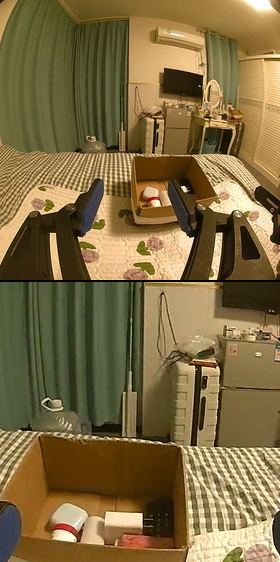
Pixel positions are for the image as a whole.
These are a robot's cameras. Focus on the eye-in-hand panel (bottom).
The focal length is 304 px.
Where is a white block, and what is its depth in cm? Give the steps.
Position in the image: (123, 521)
Endpoints: (103, 527), (142, 527)
Apparent size = 142 − 103 = 39 px
Actual size ≈ 5.0 cm
Depth = focal length × actual size ÷ apparent size = 304 × 5.0 ÷ 39 = 39.0 cm
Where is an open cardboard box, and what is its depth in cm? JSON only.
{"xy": [95, 554], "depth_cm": 28.1}
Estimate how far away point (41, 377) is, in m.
2.283
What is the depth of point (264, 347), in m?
1.722
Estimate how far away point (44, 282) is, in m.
2.048
